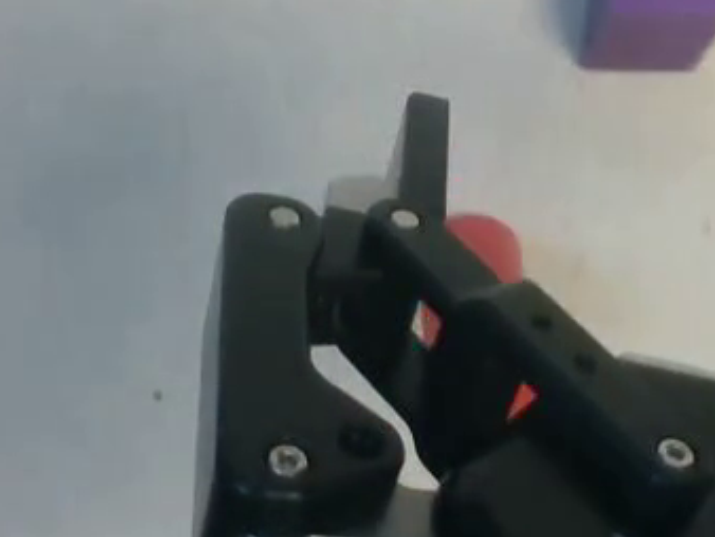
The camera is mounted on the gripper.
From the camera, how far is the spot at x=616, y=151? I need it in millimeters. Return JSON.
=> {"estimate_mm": 342}
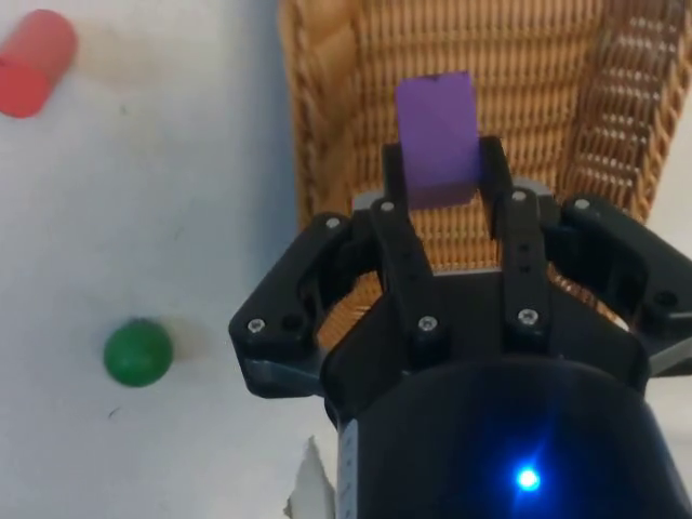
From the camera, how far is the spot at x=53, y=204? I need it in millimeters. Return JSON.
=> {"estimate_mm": 392}
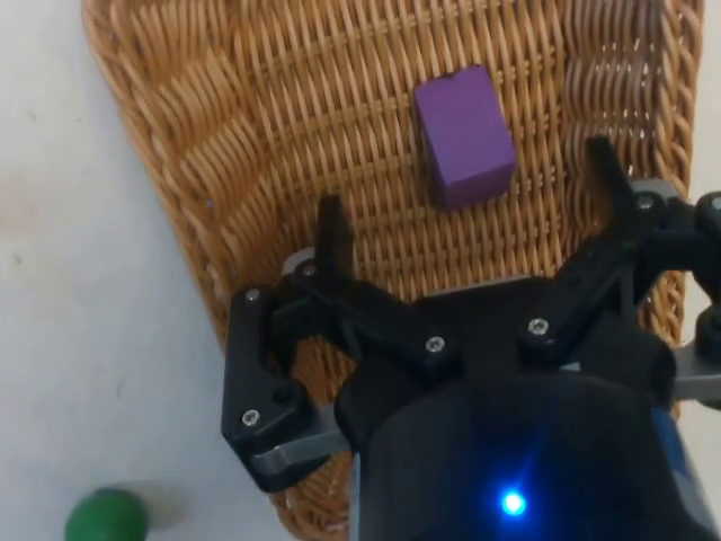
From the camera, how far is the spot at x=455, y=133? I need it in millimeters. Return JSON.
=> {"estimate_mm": 275}
